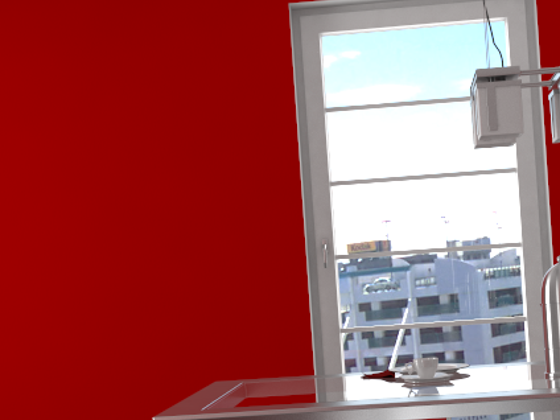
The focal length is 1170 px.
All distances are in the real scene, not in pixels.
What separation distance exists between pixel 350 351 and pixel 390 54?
1256mm

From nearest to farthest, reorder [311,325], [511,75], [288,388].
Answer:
[511,75]
[288,388]
[311,325]

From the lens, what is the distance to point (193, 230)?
4.88 metres

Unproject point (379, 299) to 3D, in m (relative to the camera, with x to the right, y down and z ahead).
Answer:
(0.42, 0.37, 4.90)

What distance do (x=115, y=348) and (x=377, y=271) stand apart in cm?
114

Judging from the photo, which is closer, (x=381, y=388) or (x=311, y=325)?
(x=381, y=388)

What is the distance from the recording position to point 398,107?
4.93 metres

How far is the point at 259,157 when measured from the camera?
4.86 meters

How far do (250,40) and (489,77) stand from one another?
2280 millimetres

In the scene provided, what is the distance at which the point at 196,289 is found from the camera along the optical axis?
16.0 ft

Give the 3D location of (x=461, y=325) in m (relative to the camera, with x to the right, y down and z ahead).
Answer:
(0.76, 0.48, 4.86)

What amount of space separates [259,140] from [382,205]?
0.58m

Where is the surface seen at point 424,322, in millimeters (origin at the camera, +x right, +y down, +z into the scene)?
(607, 473, 4874)

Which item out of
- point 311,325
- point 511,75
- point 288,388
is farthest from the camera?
point 311,325

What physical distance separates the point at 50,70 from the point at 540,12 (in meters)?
2.03

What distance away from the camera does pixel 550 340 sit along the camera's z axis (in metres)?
2.76

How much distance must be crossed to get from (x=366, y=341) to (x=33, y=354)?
4.59 feet

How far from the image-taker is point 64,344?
4913mm

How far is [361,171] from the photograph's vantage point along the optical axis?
4934 mm

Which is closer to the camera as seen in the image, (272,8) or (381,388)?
(381,388)

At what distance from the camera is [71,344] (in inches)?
193

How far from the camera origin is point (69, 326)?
16.1ft

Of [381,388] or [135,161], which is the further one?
[135,161]
